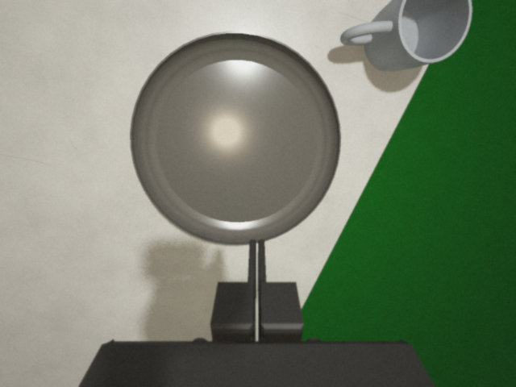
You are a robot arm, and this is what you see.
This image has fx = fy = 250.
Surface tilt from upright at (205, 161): 90°
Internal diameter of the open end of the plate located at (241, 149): 22.8 cm
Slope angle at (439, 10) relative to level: 87°
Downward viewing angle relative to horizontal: 73°
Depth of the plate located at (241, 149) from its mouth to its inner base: 2.2 cm
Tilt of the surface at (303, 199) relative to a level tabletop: 30°
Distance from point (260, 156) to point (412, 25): 23.0 cm
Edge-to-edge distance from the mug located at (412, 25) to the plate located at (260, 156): 3.6 cm
